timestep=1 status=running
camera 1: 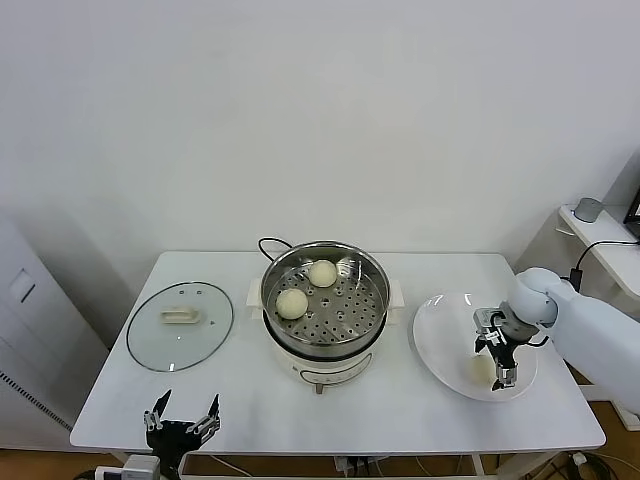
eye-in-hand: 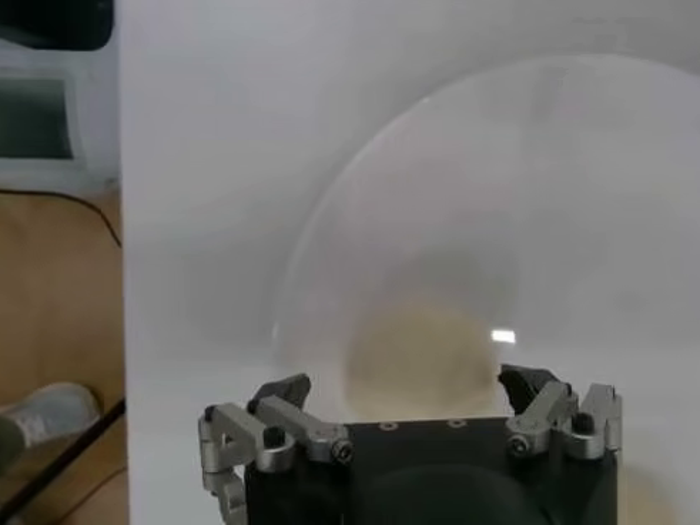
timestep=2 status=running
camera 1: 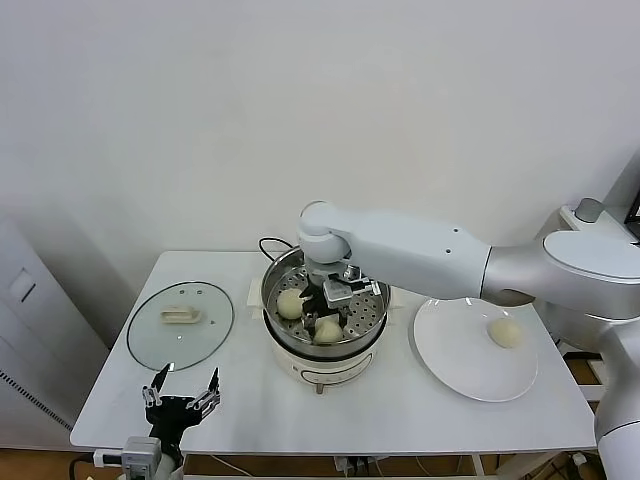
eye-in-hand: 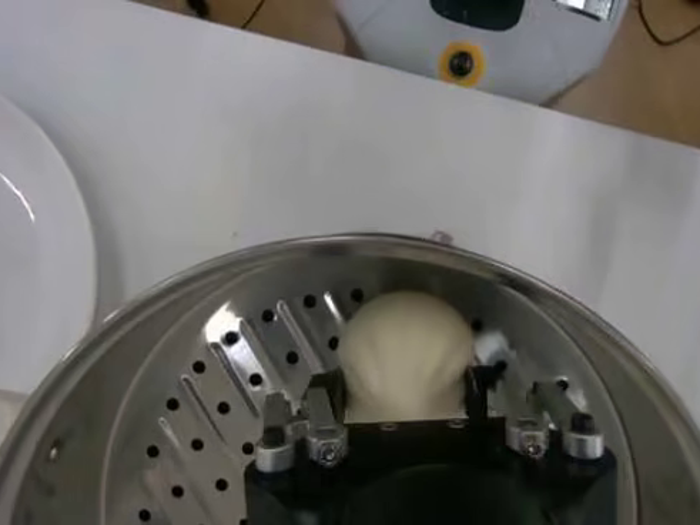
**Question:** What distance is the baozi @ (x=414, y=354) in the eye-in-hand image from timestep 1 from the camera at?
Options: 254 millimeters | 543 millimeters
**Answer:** 254 millimeters

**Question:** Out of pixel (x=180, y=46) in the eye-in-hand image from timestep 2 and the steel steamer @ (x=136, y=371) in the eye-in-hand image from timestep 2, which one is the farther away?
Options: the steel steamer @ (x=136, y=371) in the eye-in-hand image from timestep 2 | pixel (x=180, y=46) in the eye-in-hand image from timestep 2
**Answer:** pixel (x=180, y=46) in the eye-in-hand image from timestep 2

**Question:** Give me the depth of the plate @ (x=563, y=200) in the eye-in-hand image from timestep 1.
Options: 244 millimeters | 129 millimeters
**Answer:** 244 millimeters

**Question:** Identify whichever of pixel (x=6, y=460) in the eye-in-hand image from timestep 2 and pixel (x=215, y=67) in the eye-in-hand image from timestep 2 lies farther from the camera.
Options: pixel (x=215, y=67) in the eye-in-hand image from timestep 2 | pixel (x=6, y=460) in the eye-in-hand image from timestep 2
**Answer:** pixel (x=215, y=67) in the eye-in-hand image from timestep 2

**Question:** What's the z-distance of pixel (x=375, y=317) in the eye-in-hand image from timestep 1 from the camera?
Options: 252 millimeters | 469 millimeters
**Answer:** 252 millimeters

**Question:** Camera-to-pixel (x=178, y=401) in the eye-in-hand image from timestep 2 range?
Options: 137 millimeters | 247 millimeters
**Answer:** 247 millimeters

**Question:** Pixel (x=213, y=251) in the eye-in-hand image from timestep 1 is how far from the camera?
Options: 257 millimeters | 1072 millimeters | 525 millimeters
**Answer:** 257 millimeters

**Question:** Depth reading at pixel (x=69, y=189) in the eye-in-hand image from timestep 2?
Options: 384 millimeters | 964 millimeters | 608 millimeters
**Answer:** 384 millimeters

